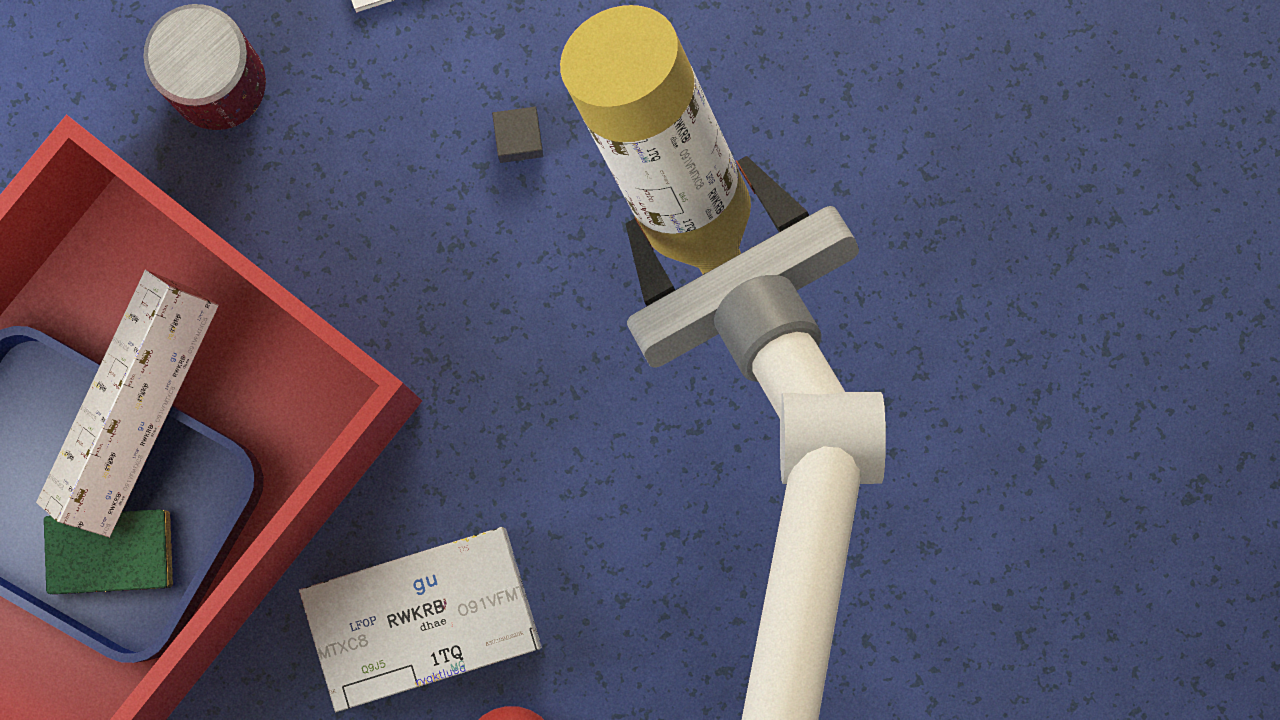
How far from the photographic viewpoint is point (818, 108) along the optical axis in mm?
2007

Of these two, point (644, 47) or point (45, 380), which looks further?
point (45, 380)

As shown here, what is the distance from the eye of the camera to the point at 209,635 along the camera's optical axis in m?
1.849

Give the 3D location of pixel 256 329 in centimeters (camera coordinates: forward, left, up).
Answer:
(198.8, 28.8, 2.3)

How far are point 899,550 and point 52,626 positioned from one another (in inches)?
24.97

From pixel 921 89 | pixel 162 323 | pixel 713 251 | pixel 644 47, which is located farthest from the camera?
pixel 921 89

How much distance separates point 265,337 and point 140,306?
0.123m

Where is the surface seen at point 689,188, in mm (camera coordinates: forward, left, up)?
(1704, -32, 111)

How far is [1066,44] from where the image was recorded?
201.2 centimetres

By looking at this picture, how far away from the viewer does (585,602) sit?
1.974m

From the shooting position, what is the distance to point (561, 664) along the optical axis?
6.463 ft

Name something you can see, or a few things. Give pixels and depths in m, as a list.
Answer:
- box (127, 404): 1.887 m
- cube (517, 134): 1.971 m

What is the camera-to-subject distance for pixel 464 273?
1.995 metres

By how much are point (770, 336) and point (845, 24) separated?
438 mm

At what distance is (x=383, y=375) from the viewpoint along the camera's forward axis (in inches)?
71.57

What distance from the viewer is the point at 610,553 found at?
6.487 feet

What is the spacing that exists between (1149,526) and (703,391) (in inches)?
13.74

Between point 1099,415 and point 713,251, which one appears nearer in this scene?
point 713,251
